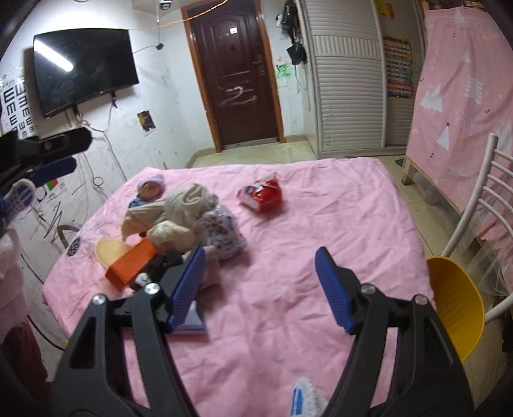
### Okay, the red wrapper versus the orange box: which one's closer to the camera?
the orange box

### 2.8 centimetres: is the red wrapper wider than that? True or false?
true

